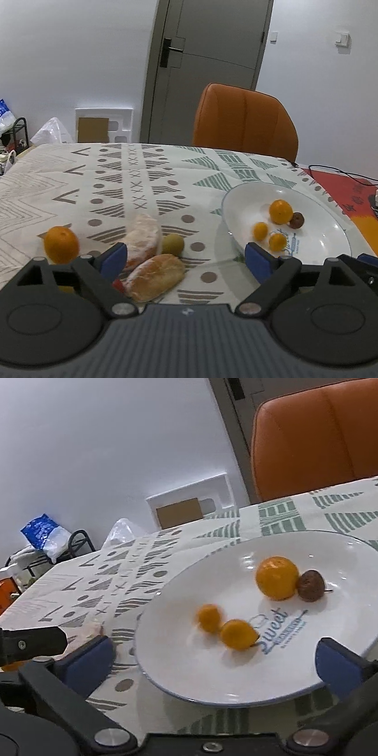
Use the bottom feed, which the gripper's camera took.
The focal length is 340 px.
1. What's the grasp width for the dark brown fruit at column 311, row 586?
~2.5cm
